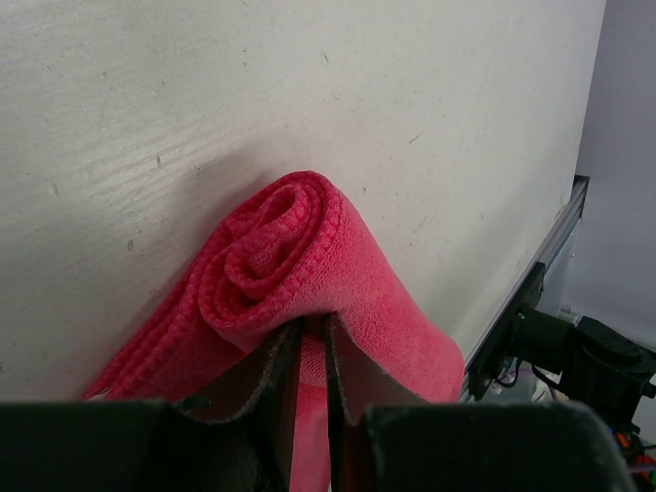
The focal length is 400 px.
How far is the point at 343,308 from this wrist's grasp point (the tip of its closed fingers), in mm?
15

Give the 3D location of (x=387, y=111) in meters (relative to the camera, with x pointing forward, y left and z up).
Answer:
(0.198, -0.026, 0.069)

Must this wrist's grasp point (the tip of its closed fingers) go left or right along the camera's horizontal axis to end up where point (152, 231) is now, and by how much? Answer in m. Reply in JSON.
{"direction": "left", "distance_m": 0.049}

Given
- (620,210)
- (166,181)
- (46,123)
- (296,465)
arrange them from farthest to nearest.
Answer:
(620,210), (296,465), (166,181), (46,123)

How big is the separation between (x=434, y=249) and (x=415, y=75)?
0.402 ft

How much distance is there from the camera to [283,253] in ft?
0.423

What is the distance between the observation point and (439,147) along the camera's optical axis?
24.7 centimetres

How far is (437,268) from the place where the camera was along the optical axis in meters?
0.296

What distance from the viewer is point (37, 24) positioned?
0.090 meters

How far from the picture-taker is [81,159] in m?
0.104

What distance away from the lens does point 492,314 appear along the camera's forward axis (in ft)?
1.473

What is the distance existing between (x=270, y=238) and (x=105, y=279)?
0.050 m

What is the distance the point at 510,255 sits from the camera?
0.437 m

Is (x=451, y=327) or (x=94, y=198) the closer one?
(x=94, y=198)

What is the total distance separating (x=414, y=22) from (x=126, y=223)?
6.41 inches

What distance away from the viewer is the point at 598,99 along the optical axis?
54.2cm

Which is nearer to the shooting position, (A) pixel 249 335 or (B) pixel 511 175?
(A) pixel 249 335

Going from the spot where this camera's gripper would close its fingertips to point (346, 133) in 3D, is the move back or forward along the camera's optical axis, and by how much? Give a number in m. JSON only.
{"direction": "forward", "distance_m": 0.032}

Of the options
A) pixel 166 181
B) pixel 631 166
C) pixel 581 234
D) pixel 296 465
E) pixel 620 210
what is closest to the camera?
pixel 166 181

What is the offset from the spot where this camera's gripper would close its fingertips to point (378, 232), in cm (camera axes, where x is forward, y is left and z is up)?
(7.5, -3.3, 3.4)

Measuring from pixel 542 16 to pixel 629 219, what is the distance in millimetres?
443

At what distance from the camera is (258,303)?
0.405 feet

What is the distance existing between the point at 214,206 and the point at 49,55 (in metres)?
0.061

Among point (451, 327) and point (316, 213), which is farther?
point (451, 327)

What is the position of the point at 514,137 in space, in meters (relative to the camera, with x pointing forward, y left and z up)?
(0.342, -0.154, 0.096)

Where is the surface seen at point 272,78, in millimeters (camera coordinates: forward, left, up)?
(141, 22, 61)

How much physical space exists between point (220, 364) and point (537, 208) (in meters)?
0.439
